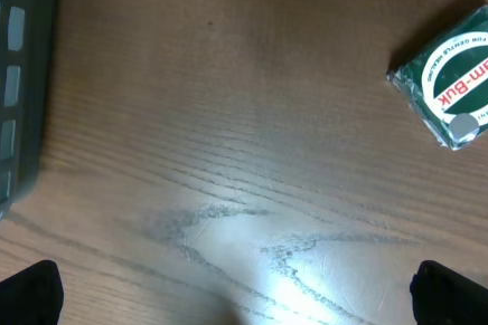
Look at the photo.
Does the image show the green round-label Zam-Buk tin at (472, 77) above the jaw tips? yes
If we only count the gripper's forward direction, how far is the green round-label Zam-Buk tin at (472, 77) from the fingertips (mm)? 143
